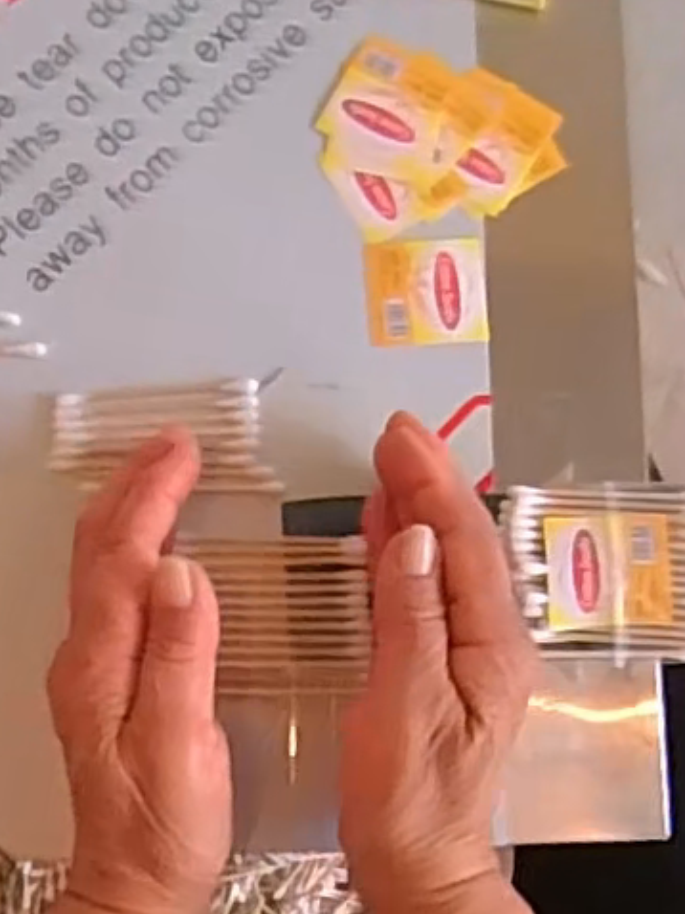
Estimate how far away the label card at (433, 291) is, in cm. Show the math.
Edge pixels: (365, 291), (486, 291)
Real size ≈ 4.5 cm
Apparent size = 486 - 365 = 121 px
Focal length ≈ 1130 px
Distance from the camera = focal length * real size / apparent size = 1130 * 4.5 / 121 = 42.0 cm
